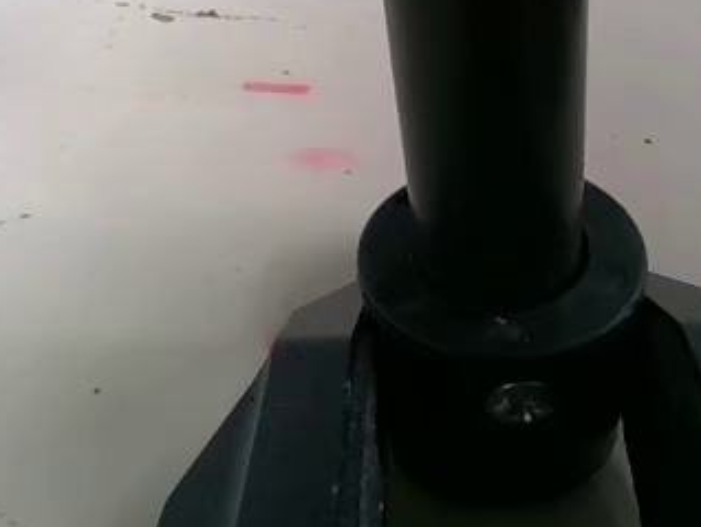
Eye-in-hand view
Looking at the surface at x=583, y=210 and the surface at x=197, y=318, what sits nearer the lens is the surface at x=583, y=210.
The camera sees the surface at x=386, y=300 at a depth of 8 cm.
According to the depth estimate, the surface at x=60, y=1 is 15 cm from the camera.
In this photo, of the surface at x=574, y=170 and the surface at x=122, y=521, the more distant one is the surface at x=122, y=521.
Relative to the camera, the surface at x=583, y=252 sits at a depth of 8 cm.
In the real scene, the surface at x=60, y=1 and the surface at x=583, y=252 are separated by 11 cm, point to point.
